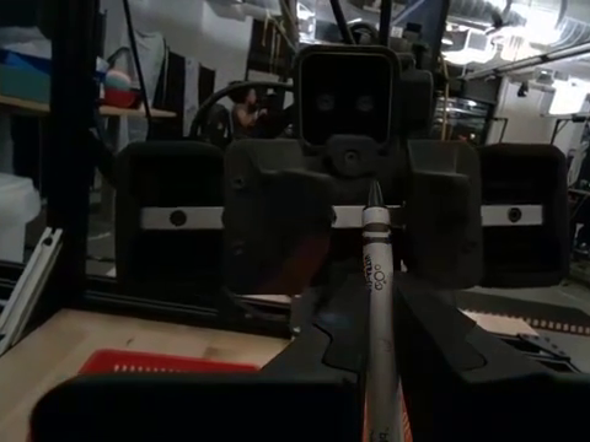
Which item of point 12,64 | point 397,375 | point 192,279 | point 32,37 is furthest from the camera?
point 32,37

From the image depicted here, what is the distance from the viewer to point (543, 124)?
4.611 meters

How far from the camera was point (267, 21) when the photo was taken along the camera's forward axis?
4.613 m

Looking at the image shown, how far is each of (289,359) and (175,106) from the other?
430.0cm

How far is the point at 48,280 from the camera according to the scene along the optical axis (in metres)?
0.514

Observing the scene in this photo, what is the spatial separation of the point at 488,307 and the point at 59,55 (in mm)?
3092

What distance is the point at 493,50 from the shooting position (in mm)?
4622

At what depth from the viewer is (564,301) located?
3252mm

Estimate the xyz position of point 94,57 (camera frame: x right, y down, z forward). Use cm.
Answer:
(-22.9, -18.9, 48.4)

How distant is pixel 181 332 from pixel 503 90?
5.338m

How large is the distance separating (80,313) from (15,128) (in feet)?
6.626

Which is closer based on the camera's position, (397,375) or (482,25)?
(397,375)

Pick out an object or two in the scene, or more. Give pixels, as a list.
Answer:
- grey crayon [375,295]

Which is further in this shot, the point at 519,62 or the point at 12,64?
the point at 519,62

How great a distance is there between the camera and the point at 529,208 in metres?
0.165

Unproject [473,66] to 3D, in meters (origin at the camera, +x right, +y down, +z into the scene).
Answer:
(2.238, -1.931, 4.753)

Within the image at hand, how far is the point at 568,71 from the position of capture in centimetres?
445.8

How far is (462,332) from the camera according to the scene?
0.225 ft
